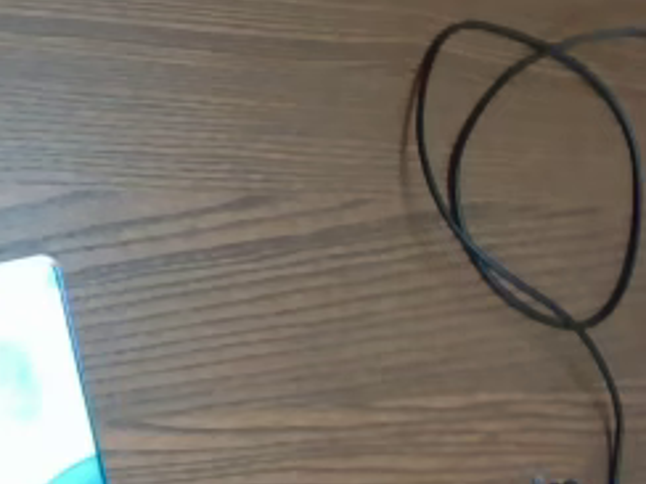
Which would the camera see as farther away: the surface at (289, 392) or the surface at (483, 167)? surface at (483, 167)
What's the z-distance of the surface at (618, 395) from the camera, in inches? 24.8
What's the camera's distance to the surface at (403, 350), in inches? 21.1
